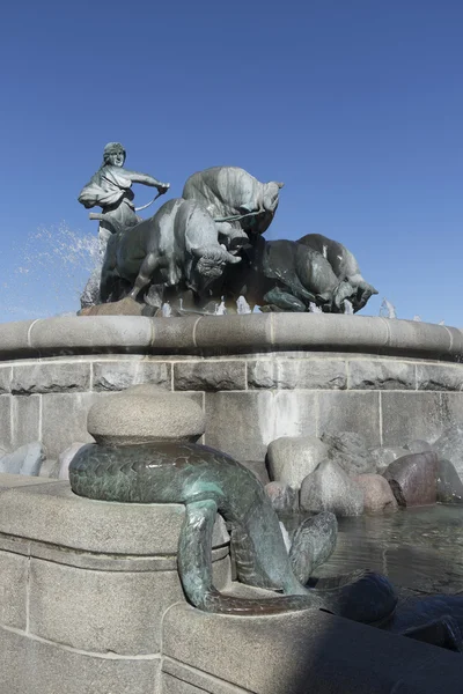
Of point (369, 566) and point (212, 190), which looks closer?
point (369, 566)

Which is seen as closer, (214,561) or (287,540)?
(214,561)

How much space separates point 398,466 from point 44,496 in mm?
4158

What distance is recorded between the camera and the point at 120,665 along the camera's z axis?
1.99 metres

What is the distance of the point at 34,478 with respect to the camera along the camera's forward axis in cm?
296

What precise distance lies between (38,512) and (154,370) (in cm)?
479

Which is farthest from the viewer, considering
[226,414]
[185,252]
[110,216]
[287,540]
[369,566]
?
[110,216]

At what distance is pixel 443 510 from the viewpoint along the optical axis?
5.57 m

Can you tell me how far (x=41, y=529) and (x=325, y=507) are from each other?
3.50 meters

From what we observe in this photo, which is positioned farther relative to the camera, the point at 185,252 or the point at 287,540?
the point at 185,252

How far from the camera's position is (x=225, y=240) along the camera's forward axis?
9375mm

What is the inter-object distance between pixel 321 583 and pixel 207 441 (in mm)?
3792

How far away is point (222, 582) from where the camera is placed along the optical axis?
7.20ft

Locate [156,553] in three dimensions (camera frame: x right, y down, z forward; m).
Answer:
(-0.22, 0.61, 2.04)

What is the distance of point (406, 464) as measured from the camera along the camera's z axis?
230 inches

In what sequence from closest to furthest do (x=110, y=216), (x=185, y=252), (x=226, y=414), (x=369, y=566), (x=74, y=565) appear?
(x=74, y=565) → (x=369, y=566) → (x=226, y=414) → (x=185, y=252) → (x=110, y=216)

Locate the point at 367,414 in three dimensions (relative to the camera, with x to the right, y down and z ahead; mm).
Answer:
(1313, 654, 6684)

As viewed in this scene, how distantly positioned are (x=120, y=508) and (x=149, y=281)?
7.09 metres

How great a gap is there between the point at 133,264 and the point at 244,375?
3.34 metres

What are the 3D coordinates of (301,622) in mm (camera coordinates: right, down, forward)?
(184, 726, 1819)

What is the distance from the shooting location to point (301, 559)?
2732mm

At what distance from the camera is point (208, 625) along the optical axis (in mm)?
1863

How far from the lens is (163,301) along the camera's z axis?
905 centimetres
